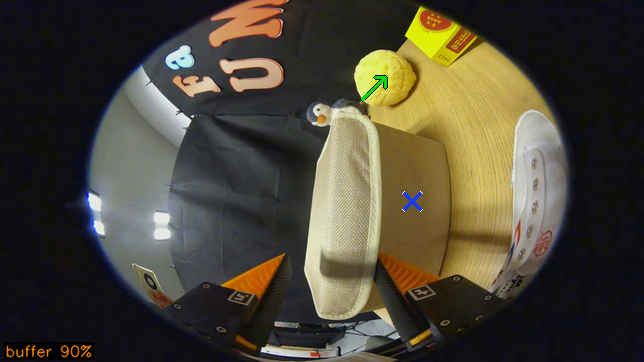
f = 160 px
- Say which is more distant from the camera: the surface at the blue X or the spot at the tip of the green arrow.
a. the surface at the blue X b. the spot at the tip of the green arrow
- b
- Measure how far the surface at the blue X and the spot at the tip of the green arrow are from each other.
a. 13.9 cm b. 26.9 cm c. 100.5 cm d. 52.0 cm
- b
